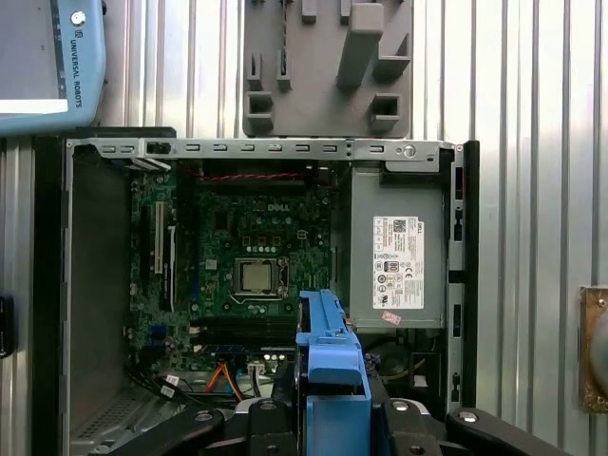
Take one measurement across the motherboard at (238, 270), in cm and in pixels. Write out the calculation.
True size ~ 24.2 cm
Edge pixels: (131, 267), (330, 273)
Size in the image = sqrt((330 - 131)**2 + (273 - 267)**2) = 199 px
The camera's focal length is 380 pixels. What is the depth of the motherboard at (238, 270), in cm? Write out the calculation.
Depth = focal length * true size / size in the image = 380 * 24.2 / 199 = 46.2 cm
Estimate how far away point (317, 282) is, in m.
0.457
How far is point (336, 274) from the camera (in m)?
0.462
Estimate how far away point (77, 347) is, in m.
0.324
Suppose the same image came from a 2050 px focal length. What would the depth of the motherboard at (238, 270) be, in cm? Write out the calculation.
Depth = focal length * true size / size in the image = 2050 * 24.2 / 199 = 249.3 cm
